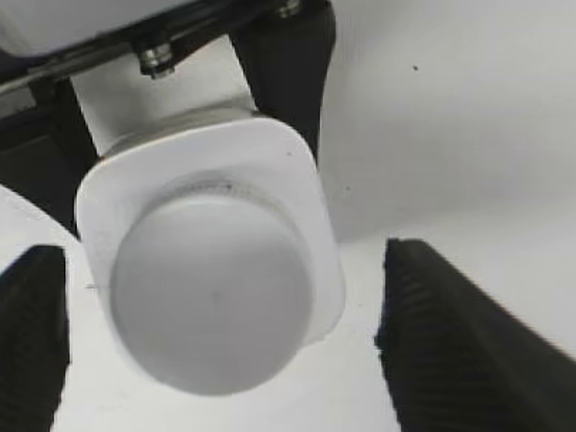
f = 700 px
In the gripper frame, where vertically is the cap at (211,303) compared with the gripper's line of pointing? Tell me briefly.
Roughly 8 mm down.
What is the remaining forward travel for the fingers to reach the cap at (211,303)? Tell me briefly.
8 mm ahead.
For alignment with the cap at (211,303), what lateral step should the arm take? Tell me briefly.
My estimate is 3 mm to the left.
